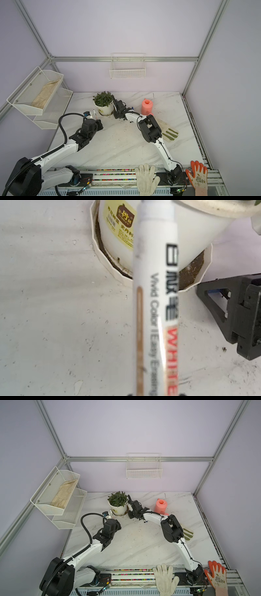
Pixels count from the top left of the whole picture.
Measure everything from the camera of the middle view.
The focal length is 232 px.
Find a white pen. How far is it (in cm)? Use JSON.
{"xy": [155, 253], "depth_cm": 6.3}
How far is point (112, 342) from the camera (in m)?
0.233
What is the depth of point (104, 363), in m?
0.222
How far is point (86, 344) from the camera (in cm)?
22.3
